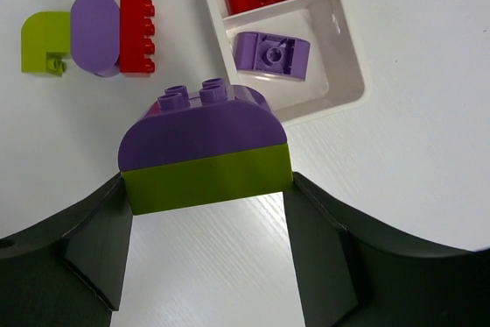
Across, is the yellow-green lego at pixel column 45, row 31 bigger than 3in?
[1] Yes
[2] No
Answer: 2
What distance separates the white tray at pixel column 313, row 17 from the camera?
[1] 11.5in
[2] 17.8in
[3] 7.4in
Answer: 1
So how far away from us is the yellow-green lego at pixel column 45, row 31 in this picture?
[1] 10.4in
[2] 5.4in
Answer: 1
